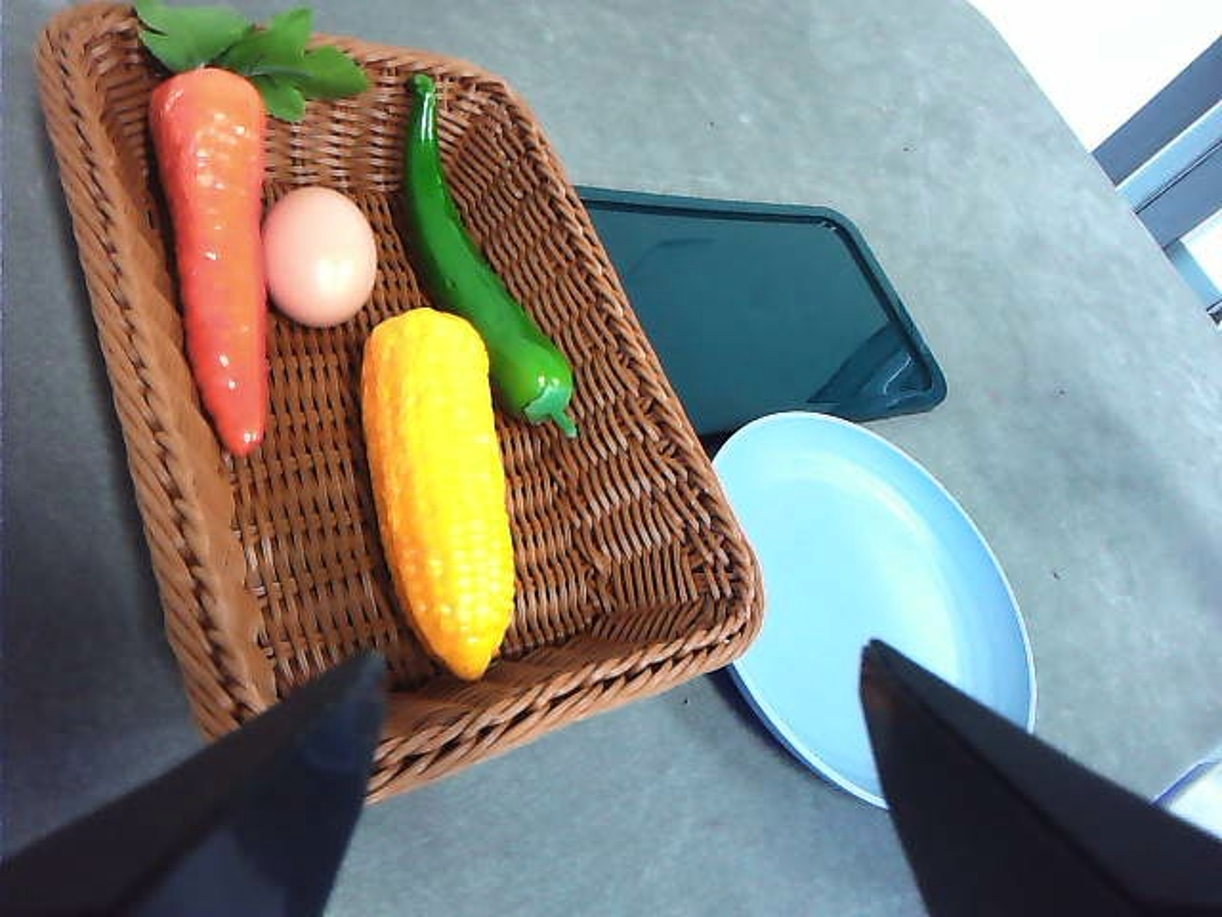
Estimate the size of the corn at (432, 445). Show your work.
True size ≈ 13.4 cm
Opposite edges: (413, 309), (466, 678)
Size in pixels = √((466 − 413)² + (678 − 309)²) = 373 px
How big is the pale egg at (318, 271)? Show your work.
True size ≈ 5.3 cm
Opposite edges: (318, 188), (318, 325)
Size in pixels = 325 − 188 = 137 px
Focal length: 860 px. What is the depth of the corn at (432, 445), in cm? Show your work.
Depth = focal length × true size ÷ size in pixels = 860 × 13.4 ÷ 373 = 30.9 cm
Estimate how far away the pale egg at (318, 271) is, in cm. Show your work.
Depth = focal length × true size ÷ size in pixels = 860 × 5.3 ÷ 137 = 33.3 cm
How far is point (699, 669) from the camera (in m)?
0.294
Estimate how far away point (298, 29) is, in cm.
34.1
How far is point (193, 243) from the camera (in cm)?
30.3
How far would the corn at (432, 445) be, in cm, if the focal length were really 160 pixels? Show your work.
Depth = focal length × true size ÷ size in pixels = 160 × 13.4 ÷ 373 = 5.7 cm
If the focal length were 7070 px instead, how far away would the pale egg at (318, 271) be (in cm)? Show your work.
Depth = focal length × true size ÷ size in pixels = 7070 × 5.3 ÷ 137 = 273.5 cm
